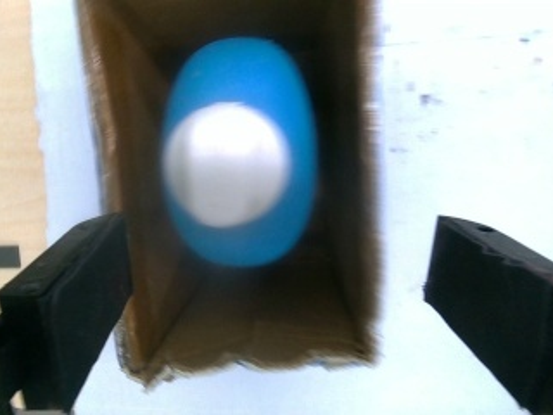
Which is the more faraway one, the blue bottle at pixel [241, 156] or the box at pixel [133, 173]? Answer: the box
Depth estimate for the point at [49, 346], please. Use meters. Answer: approximately 0.060 meters
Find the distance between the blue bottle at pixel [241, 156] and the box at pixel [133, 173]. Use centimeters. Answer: approximately 6.7 centimeters
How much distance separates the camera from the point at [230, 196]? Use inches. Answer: approximately 4.2 inches
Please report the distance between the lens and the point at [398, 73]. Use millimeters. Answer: approximately 284 millimeters
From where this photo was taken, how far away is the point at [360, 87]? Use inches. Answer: approximately 5.1 inches
